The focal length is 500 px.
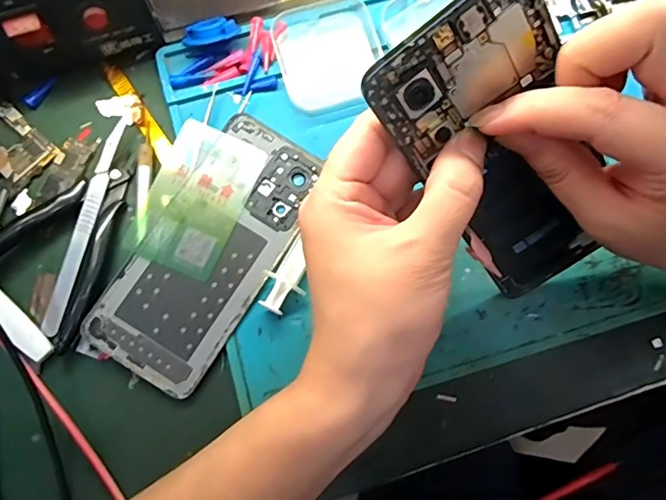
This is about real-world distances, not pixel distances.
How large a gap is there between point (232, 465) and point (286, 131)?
0.647 feet

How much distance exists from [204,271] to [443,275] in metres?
0.147

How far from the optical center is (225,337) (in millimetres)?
281

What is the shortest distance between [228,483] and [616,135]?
7.83 inches

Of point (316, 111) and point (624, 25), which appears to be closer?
point (624, 25)

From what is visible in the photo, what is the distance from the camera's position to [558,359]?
0.284 m

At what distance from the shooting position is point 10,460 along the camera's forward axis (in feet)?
0.889

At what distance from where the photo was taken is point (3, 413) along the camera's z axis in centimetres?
27.7

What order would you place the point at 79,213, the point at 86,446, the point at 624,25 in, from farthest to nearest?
the point at 79,213
the point at 86,446
the point at 624,25

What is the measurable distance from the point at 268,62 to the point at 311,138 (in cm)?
5.6

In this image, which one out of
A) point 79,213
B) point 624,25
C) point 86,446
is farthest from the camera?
point 79,213

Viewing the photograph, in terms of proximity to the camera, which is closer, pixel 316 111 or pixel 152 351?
pixel 152 351

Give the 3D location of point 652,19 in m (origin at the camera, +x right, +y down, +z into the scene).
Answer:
(0.106, -0.076, 0.166)

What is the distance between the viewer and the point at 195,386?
27.6 centimetres

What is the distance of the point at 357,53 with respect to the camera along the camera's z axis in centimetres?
31.8

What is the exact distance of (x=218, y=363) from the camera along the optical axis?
281 mm

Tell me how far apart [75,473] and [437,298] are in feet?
0.702

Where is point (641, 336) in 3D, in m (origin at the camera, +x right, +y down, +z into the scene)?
(0.174, 0.049, 0.283)

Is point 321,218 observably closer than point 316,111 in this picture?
Yes

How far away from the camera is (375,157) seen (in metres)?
0.213

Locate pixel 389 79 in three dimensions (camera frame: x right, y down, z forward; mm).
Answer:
(22, -66, 193)

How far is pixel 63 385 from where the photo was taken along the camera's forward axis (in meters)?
0.277

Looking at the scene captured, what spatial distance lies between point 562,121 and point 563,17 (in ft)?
0.616
